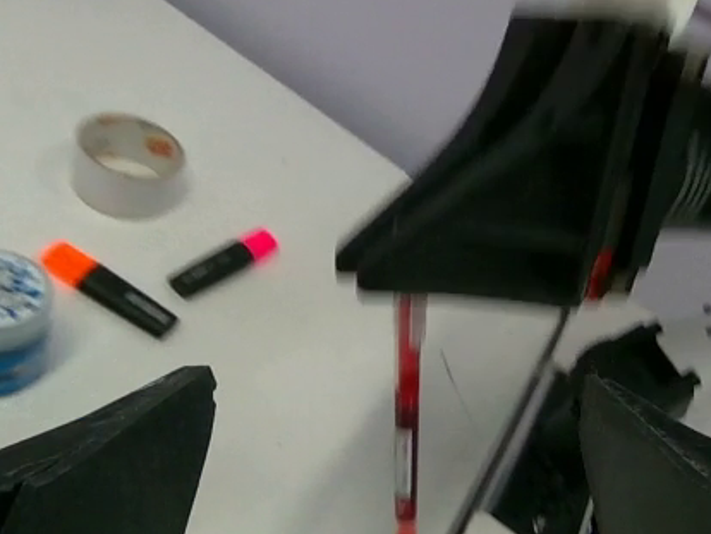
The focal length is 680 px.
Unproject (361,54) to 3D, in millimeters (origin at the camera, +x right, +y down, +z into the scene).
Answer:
(9, -250, 816)

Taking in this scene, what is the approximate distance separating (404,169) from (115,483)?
77.2cm

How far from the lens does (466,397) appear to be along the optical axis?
1.914ft

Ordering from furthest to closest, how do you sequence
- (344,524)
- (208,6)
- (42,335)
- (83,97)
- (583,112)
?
(208,6) → (83,97) → (344,524) → (42,335) → (583,112)

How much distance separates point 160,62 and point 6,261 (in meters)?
0.40

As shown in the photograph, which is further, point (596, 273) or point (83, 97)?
point (83, 97)

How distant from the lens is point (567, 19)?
9.34 inches

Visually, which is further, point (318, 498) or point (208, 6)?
point (208, 6)

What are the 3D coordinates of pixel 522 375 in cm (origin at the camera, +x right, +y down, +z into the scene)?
(16.1, 10.4, 63.1)

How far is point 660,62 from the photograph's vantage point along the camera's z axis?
21.3 centimetres

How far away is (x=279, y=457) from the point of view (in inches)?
18.80

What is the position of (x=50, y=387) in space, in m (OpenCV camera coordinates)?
(-0.198, 0.079, 0.455)

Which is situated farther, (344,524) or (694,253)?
(694,253)

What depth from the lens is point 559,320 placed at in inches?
28.16

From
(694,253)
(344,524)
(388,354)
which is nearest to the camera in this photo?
(344,524)

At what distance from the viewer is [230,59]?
0.82 m

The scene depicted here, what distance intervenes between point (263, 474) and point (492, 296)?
28.7 centimetres

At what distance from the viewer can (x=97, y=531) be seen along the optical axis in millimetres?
100

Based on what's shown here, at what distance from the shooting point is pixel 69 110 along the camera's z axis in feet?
2.15

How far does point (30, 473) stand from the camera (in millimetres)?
90

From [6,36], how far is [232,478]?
1.659ft

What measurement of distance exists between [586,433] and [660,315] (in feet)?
2.36

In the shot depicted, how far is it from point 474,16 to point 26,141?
45.5 centimetres
